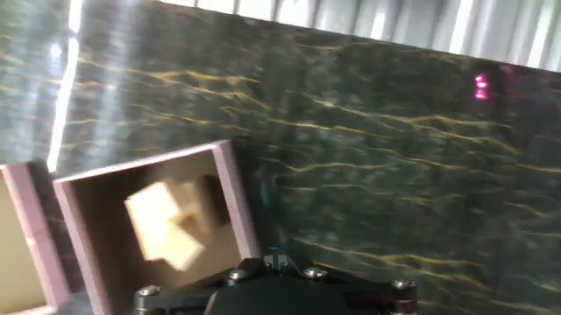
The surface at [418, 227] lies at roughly 41 centimeters from the camera.
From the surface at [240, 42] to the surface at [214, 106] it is 7 centimeters.
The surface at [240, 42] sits 40 centimeters from the camera.
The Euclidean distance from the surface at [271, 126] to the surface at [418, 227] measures 19 centimeters.
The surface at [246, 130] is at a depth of 41 centimeters.
